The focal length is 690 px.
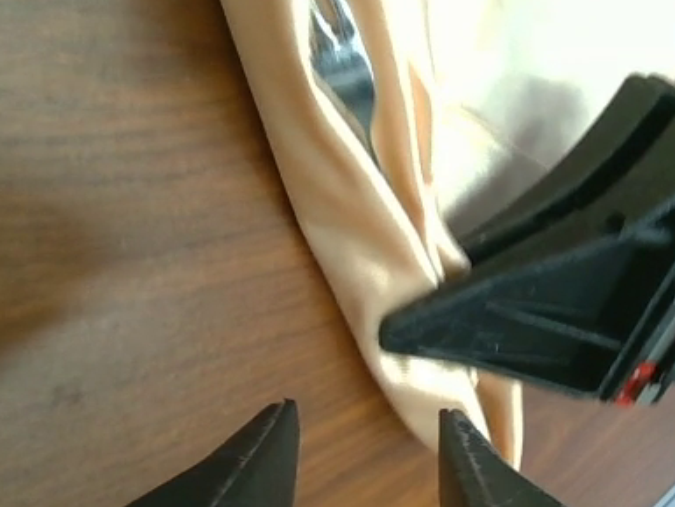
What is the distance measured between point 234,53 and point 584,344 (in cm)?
14.4

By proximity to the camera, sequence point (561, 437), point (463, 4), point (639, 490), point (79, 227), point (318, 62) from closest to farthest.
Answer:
point (79, 227) < point (318, 62) < point (463, 4) < point (561, 437) < point (639, 490)

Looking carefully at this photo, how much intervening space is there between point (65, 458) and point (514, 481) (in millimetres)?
125

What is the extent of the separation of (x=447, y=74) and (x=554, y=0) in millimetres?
71

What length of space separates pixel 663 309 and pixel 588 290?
0.02m

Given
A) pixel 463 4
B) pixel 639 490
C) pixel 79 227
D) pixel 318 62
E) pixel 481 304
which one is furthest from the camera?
pixel 639 490

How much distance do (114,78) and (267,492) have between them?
0.336 ft

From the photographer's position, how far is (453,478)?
102 millimetres

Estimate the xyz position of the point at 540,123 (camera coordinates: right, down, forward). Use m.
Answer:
(0.087, -0.055, 0.290)

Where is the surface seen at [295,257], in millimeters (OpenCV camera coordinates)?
(-12, 1, 214)

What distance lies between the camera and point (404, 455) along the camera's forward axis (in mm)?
283

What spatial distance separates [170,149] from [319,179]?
0.137ft

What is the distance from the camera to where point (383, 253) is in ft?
0.70

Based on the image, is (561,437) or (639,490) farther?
(639,490)

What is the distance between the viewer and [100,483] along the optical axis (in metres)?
0.18

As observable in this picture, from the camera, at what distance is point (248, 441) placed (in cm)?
11.8

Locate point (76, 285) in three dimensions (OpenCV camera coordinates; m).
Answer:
(-0.061, 0.008, 0.168)

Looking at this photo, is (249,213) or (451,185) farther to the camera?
(451,185)

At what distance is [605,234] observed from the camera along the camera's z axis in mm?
201

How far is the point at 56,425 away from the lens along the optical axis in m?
0.17

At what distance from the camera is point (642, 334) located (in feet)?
0.70

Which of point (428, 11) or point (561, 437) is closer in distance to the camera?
point (428, 11)

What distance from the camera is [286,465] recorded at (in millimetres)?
129
